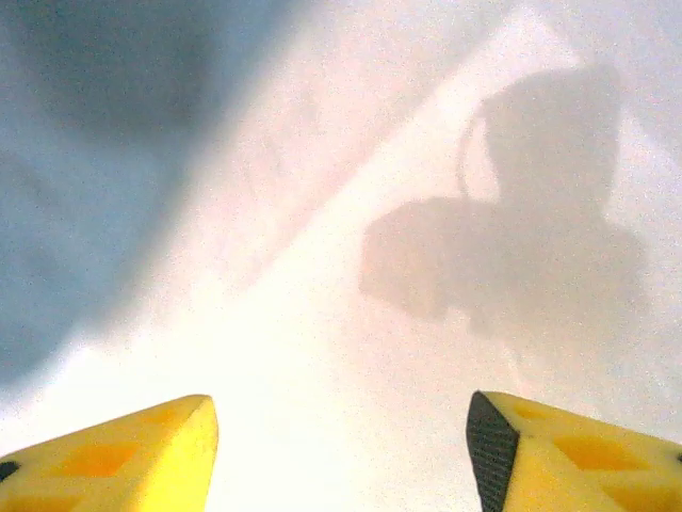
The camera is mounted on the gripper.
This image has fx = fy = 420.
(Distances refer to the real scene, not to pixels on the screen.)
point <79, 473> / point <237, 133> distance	10.0 cm
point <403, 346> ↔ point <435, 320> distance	1.4 cm
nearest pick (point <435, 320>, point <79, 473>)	point <79, 473>
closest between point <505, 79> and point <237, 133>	point <505, 79>
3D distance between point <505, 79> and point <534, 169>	2.2 cm
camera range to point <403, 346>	12.9 cm
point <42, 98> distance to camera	16.6 cm
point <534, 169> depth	10.1 cm
